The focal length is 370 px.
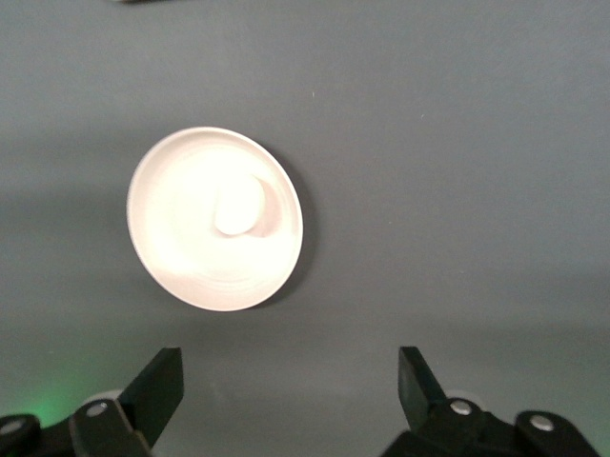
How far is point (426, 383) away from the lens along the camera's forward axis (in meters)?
0.12

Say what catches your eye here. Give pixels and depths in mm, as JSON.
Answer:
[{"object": "plate", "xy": [181, 257], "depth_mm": 419}]

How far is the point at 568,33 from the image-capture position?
320 millimetres

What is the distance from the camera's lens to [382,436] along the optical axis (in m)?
0.43

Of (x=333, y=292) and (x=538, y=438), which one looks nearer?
(x=538, y=438)

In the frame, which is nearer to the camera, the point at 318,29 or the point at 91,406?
the point at 91,406

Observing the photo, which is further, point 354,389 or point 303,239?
point 354,389

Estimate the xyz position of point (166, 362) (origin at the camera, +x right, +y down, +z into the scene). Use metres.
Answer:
(-0.053, 0.050, 0.137)

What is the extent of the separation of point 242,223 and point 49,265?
0.29 m

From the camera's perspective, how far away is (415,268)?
15.19 inches

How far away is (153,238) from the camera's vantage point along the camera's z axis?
0.41 meters

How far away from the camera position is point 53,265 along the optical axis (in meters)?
0.46

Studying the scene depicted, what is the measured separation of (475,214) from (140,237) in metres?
0.35

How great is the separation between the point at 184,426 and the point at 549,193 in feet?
1.66

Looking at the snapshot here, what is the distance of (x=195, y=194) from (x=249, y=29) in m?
0.18

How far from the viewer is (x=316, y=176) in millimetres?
384

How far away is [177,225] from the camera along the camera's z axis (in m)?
0.41

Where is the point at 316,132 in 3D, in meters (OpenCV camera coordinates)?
(0.010, -0.099, 0.375)
